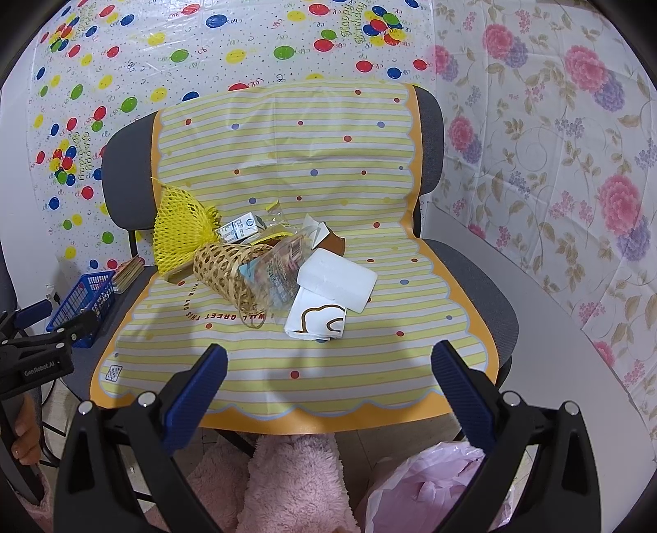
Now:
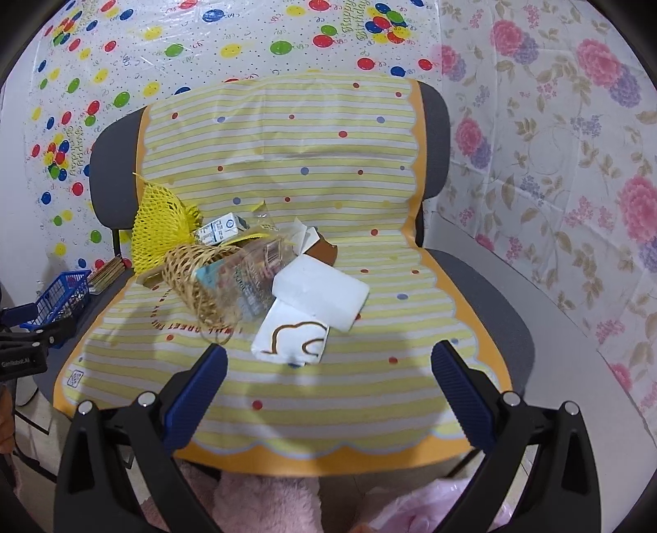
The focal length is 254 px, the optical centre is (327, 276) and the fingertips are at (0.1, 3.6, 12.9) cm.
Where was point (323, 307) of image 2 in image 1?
[340, 293]
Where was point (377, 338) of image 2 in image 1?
[385, 317]
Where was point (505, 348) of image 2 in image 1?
[493, 324]
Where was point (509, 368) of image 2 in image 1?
[496, 340]
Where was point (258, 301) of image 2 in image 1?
[285, 290]
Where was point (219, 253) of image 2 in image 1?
[254, 251]
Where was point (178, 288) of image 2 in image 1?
[215, 282]
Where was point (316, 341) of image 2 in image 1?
[337, 320]
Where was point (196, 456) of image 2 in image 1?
[243, 425]
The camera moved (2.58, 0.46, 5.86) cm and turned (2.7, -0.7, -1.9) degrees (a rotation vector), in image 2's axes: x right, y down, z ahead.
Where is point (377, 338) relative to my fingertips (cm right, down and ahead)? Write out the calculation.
Same point in image 1: (385, 317)
Lens distortion: too large to triangulate
Estimated depth ≈ 27.2 cm
Right of the camera ≈ 5.5 cm
Down from the camera ≈ 6.9 cm
From the fingertips = (right, down, depth) − fingertips = (5.5, 6.9, 27.2) − (0.1, 3.6, 12.9) = (5.4, 3.3, 14.3) cm
Is that point where the fingertips would close? no
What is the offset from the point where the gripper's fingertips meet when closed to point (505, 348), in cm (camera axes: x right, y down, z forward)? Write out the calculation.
Same point in image 1: (493, 324)
Lens distortion: too large to triangulate
Estimated depth ≈ 23.3 cm
Right of the camera ≈ 20.7 cm
Down from the camera ≈ 8.3 cm
From the fingertips = (right, down, depth) − fingertips = (20.7, 8.3, 23.3) − (0.1, 3.6, 12.9) = (20.6, 4.7, 10.4) cm
Is that point where the fingertips would close? no
